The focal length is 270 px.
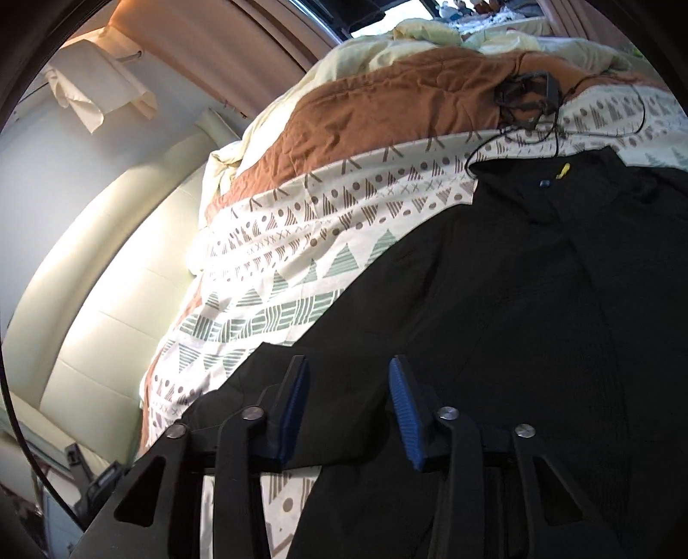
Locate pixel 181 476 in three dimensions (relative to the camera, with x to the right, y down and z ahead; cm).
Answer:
(-4.6, 5.0, 5.0)

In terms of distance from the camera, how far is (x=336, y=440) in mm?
210

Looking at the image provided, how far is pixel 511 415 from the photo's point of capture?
0.14 m

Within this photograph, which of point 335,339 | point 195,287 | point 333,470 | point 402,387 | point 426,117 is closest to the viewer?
point 402,387

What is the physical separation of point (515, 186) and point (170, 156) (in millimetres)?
1413

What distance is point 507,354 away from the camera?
0.564 ft

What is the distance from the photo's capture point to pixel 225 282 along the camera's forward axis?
0.64 metres

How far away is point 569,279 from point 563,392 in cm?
9.8

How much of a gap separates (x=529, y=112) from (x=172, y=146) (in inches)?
58.01

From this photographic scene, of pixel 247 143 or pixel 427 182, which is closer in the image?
pixel 427 182

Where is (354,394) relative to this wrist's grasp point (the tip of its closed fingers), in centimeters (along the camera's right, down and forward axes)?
(0.5, 5.4, 10.2)

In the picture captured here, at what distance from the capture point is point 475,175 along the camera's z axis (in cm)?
30.3

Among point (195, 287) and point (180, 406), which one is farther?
point (195, 287)

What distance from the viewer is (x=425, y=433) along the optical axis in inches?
2.82

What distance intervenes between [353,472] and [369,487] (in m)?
0.02

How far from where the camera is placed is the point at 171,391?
0.47 meters

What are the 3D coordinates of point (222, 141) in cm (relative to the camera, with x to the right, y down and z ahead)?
(-73.8, -90.5, 123.3)

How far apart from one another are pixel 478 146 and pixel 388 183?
0.638 feet

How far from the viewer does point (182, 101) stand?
1057mm

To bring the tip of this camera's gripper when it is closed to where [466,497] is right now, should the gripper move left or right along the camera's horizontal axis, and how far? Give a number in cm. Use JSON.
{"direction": "right", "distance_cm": 2.7}

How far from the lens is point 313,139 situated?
482 millimetres

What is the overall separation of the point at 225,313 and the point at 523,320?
1.958 feet

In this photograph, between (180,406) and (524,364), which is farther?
(180,406)

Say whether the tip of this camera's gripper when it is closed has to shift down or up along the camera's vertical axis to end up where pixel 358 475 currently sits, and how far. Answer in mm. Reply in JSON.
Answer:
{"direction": "down", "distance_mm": 119}

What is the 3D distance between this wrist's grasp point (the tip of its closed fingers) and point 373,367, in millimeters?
121

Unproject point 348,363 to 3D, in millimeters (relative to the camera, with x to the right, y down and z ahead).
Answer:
(0, 68, 260)

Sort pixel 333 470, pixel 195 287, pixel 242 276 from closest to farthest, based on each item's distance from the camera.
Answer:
pixel 333 470, pixel 242 276, pixel 195 287
